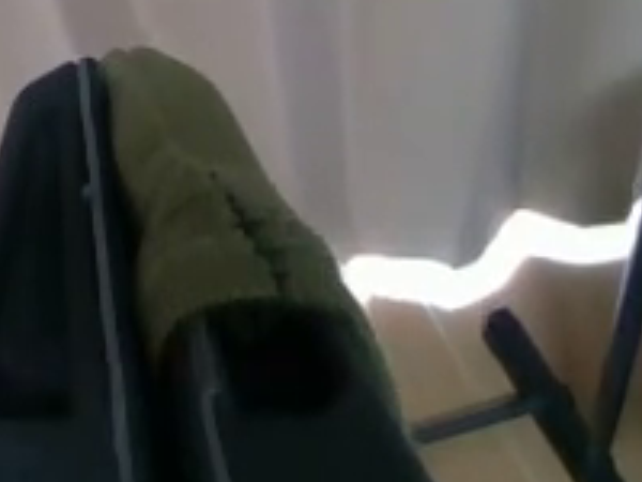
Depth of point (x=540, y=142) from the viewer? Approximately 1184mm.
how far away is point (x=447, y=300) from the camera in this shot Approximately 1289mm.
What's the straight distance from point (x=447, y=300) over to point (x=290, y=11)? Approximately 482mm.
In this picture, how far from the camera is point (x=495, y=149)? Approximately 1154mm.
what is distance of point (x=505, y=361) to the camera Approximately 1233mm.
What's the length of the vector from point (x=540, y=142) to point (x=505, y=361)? Approximately 237mm.
